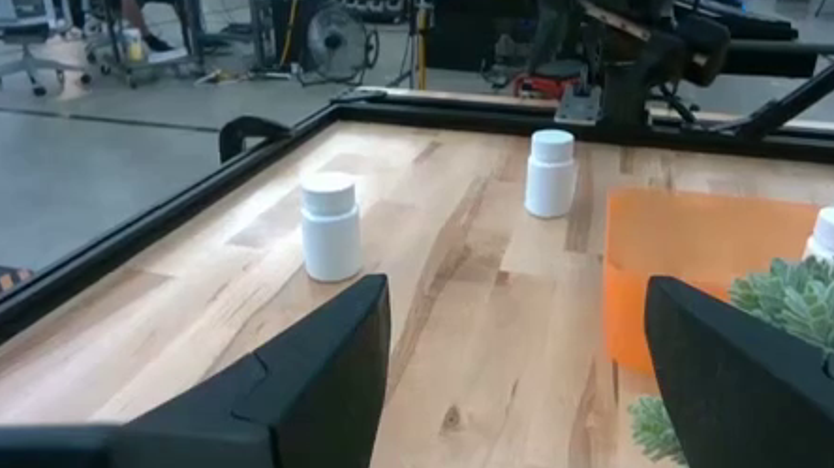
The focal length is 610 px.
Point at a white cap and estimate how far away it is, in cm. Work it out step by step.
Location: (329, 188)
Edges: (303, 195), (354, 195)
Apparent size = 354 - 303 = 51 px
True size: about 3.5 cm
Depth = focal length * true size / apparent size = 610 * 3.5 / 51 = 41.9 cm
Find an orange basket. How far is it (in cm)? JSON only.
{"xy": [695, 237], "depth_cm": 41.8}
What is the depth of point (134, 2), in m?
3.426
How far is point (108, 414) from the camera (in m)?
0.297
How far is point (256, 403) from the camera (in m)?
0.062
